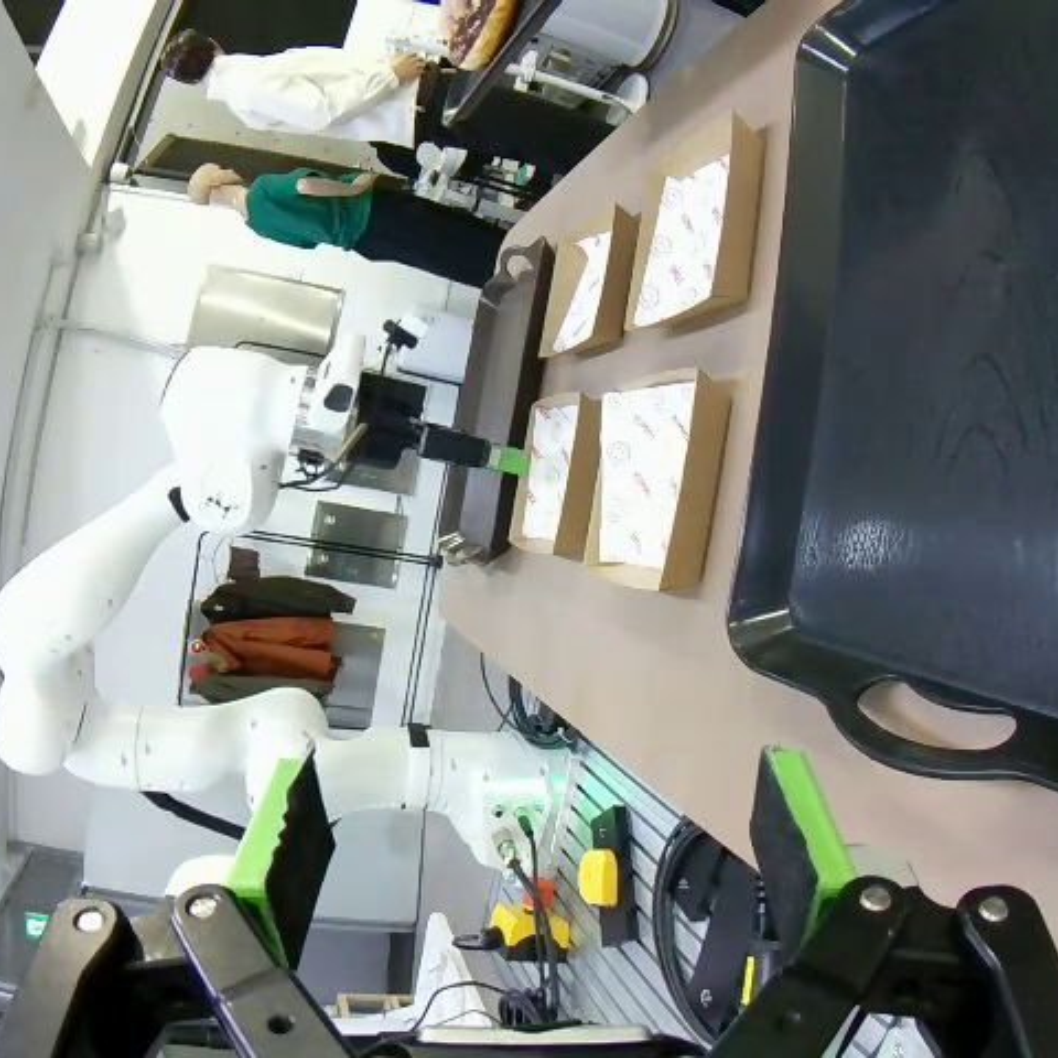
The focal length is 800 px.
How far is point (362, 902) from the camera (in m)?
4.269
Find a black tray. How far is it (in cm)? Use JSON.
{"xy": [986, 523], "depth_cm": 28.6}
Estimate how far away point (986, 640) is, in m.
0.278
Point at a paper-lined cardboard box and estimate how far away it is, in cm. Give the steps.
Position in the image: (565, 424)
Opposite edges: (545, 552), (571, 395)
Span in the image = sqrt((571 - 545)**2 + (552 - 395)**2) = 159 px
True span ~ 14.6 cm
Distance from the camera = focal length * true span / span in the image = 800 * 14.6 / 159 = 73.5 cm
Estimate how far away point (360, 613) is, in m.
4.150
